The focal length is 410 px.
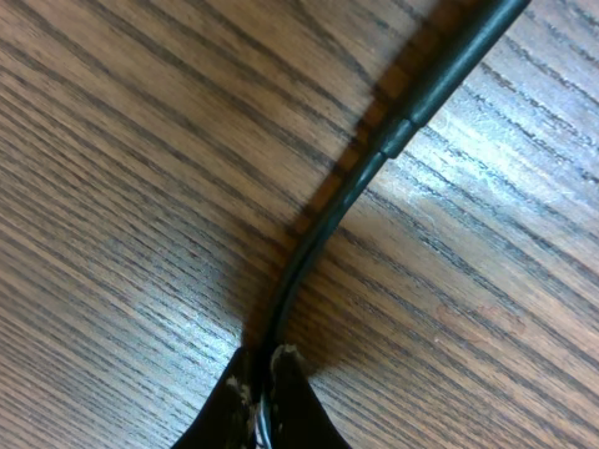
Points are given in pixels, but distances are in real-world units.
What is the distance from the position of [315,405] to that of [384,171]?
0.05 metres

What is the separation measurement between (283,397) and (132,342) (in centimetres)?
4.9

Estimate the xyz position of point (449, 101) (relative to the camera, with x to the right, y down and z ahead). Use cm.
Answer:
(2.7, -2.3, 7.7)

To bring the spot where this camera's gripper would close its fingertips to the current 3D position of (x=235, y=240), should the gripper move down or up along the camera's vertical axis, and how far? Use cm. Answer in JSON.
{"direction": "up", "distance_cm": 3.1}

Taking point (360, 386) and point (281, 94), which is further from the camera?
point (360, 386)

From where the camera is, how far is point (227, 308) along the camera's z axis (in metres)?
0.09

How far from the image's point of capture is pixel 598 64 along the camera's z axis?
74mm

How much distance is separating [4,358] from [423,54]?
12.4 centimetres

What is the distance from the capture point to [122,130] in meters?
0.08

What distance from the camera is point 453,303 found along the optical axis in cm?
9.0

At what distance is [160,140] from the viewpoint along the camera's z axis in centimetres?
8.2

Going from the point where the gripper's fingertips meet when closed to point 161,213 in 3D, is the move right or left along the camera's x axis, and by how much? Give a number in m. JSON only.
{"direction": "left", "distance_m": 0.022}

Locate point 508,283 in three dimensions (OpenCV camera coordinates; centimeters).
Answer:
(4.4, 1.2, 8.8)

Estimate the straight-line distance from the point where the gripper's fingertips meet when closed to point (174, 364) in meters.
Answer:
0.02

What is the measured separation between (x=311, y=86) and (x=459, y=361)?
69 mm

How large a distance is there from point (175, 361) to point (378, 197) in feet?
0.21

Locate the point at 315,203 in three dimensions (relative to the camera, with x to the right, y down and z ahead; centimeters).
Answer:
(0.3, -0.4, 8.4)

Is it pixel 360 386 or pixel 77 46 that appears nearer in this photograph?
pixel 77 46

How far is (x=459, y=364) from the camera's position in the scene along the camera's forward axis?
9.5cm

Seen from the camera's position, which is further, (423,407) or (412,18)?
(423,407)

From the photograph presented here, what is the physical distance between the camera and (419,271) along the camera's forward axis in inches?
3.47

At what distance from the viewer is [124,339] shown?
0.10 metres

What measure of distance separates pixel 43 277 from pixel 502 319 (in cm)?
10.6

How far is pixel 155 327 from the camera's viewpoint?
9.6 centimetres

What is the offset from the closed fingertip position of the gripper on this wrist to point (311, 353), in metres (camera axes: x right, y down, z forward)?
(0.011, -0.004, 0.001)
